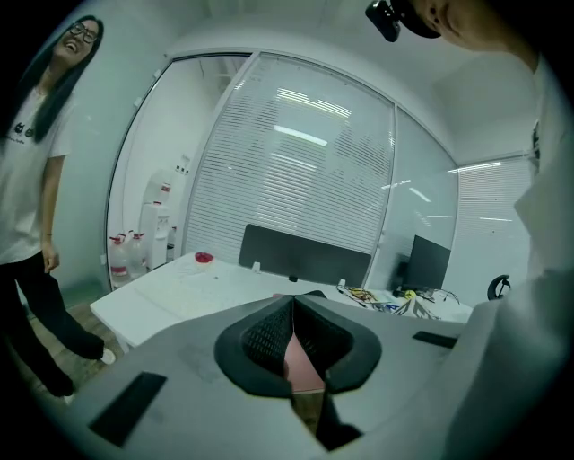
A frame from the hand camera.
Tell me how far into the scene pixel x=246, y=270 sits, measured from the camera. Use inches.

26.8 inches

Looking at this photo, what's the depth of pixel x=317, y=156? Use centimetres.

72.9 centimetres

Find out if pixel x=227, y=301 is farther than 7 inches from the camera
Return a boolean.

True

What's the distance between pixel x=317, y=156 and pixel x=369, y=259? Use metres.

0.711 metres

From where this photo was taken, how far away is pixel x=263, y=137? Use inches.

26.7 inches

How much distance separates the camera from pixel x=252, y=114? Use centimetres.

65.5 centimetres

